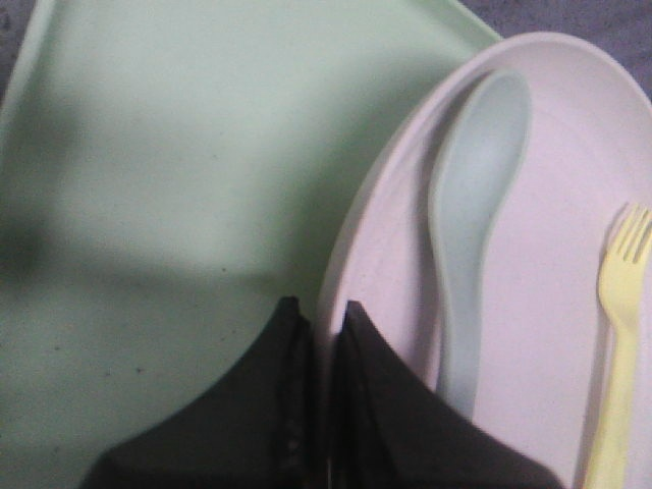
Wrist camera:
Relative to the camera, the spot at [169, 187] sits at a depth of 5 in.
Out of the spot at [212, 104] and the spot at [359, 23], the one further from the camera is the spot at [359, 23].
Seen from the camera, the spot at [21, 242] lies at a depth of 4 in.
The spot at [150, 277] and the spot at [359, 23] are 5 in apart.
